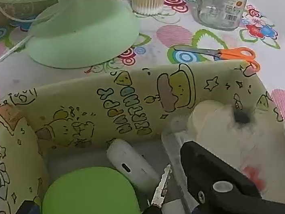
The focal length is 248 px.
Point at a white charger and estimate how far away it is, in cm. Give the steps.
Location: (131, 166)
Endpoints: (110, 144), (155, 187)
Size in pixels = √((155 - 110)² + (187 - 144)²) = 62 px
Real size ≈ 5.0 cm
Distance from the camera = focal length · real size / size in pixels = 248 · 5.0 / 62 = 20.0 cm
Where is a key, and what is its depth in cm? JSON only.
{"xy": [161, 186], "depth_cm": 19.2}
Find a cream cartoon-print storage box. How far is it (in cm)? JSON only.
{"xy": [95, 107], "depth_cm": 18.4}
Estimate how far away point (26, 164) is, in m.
0.18
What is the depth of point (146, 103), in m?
0.19
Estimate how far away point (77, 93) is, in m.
0.17
